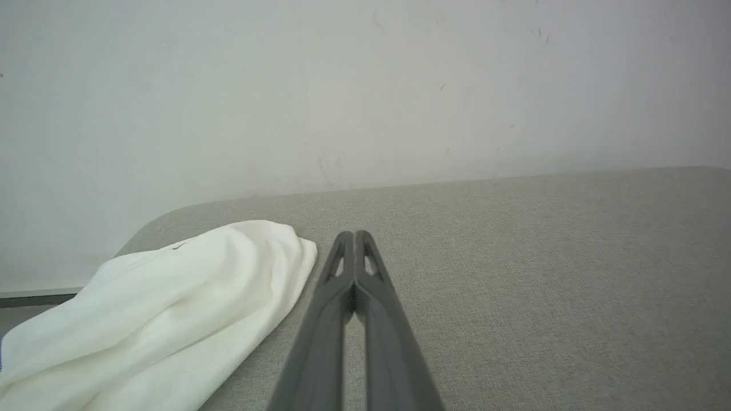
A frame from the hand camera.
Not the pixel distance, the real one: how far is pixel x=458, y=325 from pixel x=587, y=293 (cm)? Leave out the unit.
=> 12.7
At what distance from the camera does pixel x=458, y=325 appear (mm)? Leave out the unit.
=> 232
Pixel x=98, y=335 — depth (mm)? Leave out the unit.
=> 206
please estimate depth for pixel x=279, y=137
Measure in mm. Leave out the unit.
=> 548
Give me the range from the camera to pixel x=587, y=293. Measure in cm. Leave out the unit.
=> 24.9
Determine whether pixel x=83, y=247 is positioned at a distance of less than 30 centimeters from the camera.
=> no
